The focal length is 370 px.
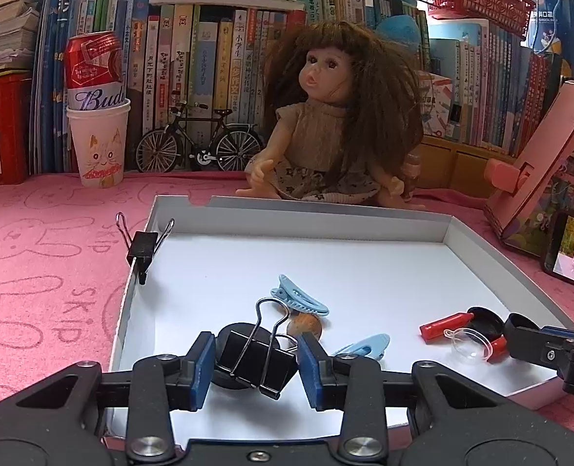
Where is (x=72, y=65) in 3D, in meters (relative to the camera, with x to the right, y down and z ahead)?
(-0.226, -0.186, 0.313)

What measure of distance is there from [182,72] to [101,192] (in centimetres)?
19.3

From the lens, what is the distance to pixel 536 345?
0.558 feet

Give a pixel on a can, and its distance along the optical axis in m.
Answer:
(93, 67), 0.321 m

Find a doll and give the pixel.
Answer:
[330,126]

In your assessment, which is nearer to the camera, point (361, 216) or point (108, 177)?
point (361, 216)

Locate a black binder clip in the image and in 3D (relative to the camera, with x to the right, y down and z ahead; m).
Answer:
(256, 360), at (-0.012, 0.052, 0.143)

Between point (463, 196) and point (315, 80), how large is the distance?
315mm

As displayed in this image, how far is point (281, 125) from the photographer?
1.368 feet

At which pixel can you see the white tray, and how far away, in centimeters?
[310, 212], 32.8 centimeters

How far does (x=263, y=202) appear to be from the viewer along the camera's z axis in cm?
31.7

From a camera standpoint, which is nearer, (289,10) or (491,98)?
(289,10)

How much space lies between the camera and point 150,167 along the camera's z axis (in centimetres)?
45.0

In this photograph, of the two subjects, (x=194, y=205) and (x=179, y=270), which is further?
(x=194, y=205)

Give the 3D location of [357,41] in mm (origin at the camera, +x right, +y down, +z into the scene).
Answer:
(77, -204, 345)

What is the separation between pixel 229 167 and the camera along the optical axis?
1.551 ft

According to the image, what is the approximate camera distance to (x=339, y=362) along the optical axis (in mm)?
103

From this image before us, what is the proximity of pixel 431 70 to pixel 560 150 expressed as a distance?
0.278m

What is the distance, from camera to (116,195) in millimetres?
374

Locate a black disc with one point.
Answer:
(232, 382)

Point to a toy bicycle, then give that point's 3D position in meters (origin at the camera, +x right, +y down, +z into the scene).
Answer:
[203, 157], at (-0.109, -0.100, 0.466)

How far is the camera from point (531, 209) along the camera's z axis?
379 millimetres

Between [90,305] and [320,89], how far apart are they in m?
0.319
